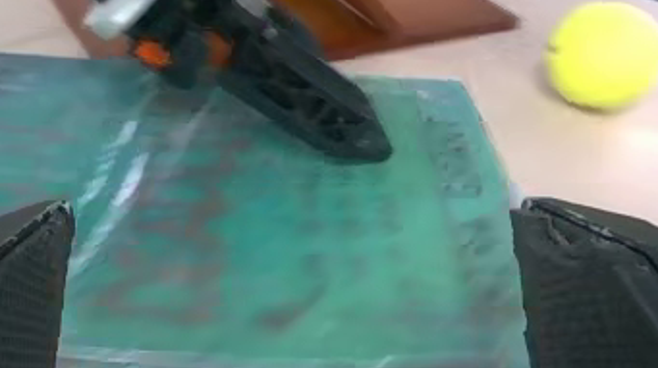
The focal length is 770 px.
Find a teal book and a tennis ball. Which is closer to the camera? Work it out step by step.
Teal book: pixel (255, 276), depth ≈ 22.9 cm
Tennis ball: pixel (610, 47), depth ≈ 39.9 cm
Compare the depths: 22.9 < 39.9
Answer: teal book
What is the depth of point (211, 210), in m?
0.255
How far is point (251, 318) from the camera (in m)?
0.215
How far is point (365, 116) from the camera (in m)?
0.283
